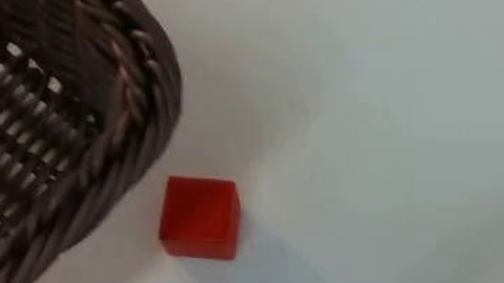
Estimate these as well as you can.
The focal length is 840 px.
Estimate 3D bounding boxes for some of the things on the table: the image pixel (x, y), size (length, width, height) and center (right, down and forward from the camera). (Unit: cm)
- red cube: [200, 217]; [3.2, 3.2, 2.8]; [-2.0, 3.7, 38.1] cm

